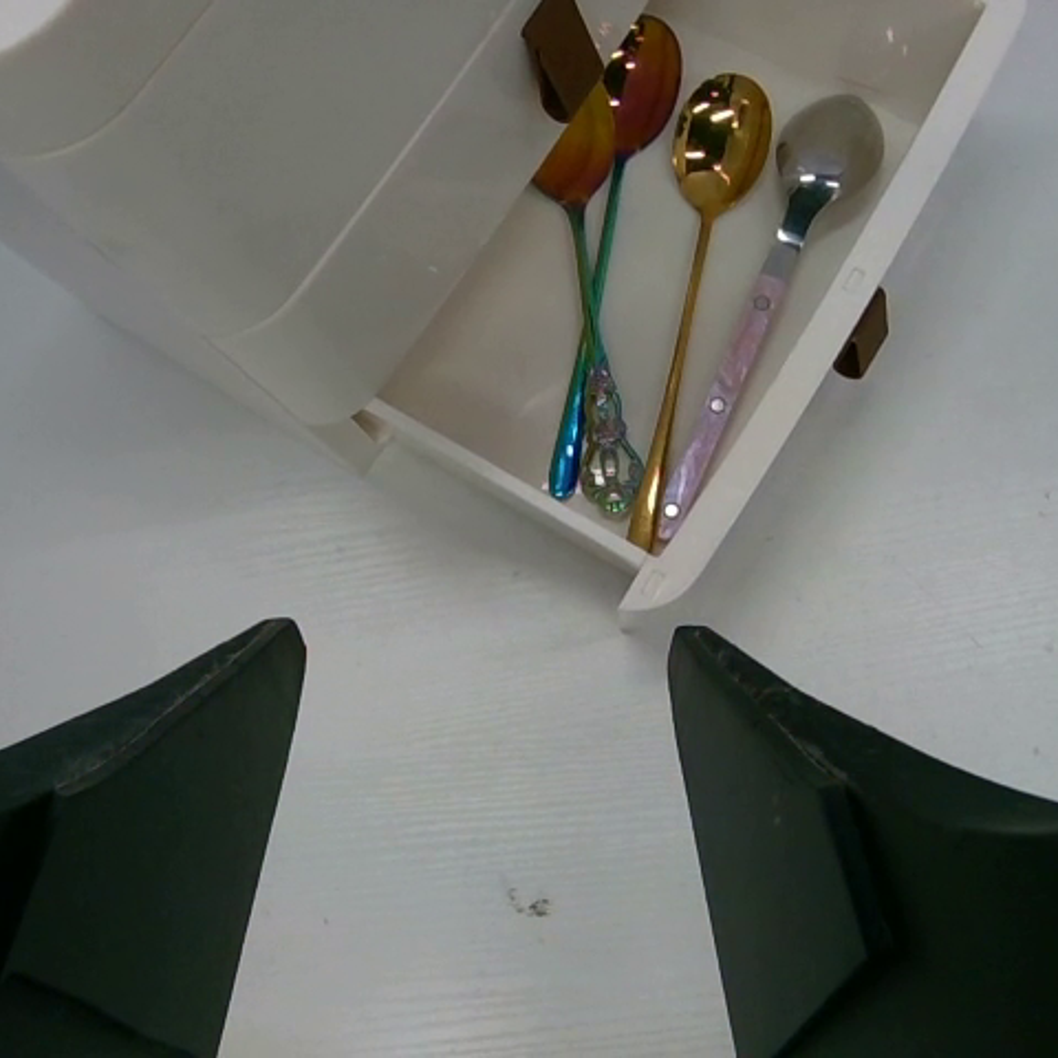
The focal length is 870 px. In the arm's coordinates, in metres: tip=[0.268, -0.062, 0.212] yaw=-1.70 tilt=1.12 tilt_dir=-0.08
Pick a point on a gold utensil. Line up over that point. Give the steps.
Gold utensil: pixel (728, 120)
Spot straight below the gripper: (554, 701)
Gap right in the image ≈ 0.074 m
Gap up in the image ≈ 0.230 m
Image right, in the arm's axes = (cos(yaw), sin(yaw)) = (cos(-1.70), sin(-1.70)) = (-0.129, -0.992)
Image up, in the arm's axes = (-sin(yaw), cos(yaw)) = (0.992, -0.129)
Move = gap right · image right + gap up · image up = 0.074 · (-0.129, -0.992) + 0.230 · (0.992, -0.129) = (0.219, -0.103) m
Target = tip + move = (0.268, -0.062) + (0.219, -0.103) = (0.487, -0.165) m
Length of the move = √(0.219² + (-0.103)²) = 0.242 m
Lined up to begin with (within 0.02 m)? 0.242 ≥ 0.02, so no
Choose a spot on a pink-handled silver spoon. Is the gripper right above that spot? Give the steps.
Pink-handled silver spoon: pixel (829, 142)
Spot straight below the gripper: (554, 701)
Gap right in the image ≈ 0.115 m
Gap up in the image ≈ 0.222 m
Image right, in the arm's axes = (cos(yaw), sin(yaw)) = (cos(-1.70), sin(-1.70)) = (-0.129, -0.992)
Image up, in the arm's axes = (-sin(yaw), cos(yaw)) = (0.992, -0.129)
Move = gap right · image right + gap up · image up = 0.115 · (-0.129, -0.992) + 0.222 · (0.992, -0.129) = (0.205, -0.143) m
Target = tip + move = (0.268, -0.062) + (0.205, -0.143) = (0.473, -0.205) m
Length of the move = √(0.205² + (-0.143)²) = 0.250 m
Lined up (within 0.02 m)? 0.250 ≥ 0.02, so no
